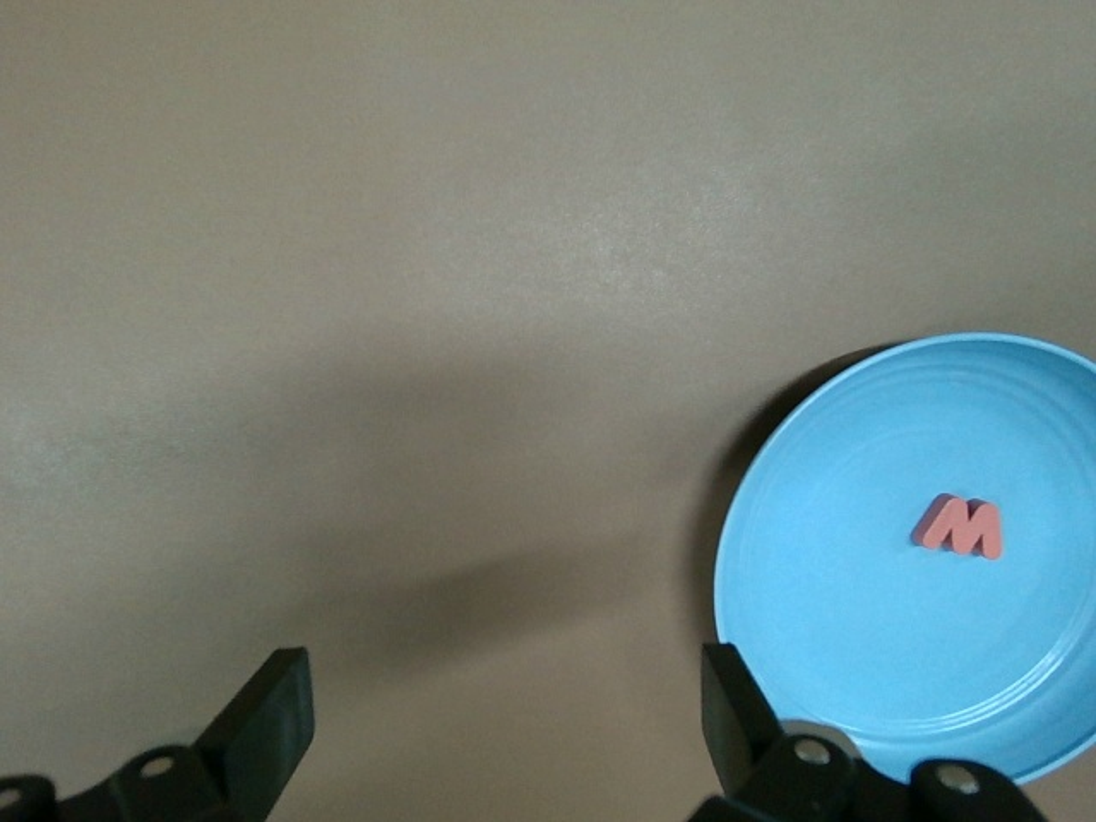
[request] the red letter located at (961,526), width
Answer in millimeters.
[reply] Approximately 23 mm
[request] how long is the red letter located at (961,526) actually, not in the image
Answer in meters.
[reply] Approximately 0.033 m
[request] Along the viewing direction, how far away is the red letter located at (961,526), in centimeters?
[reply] Approximately 27.5 cm
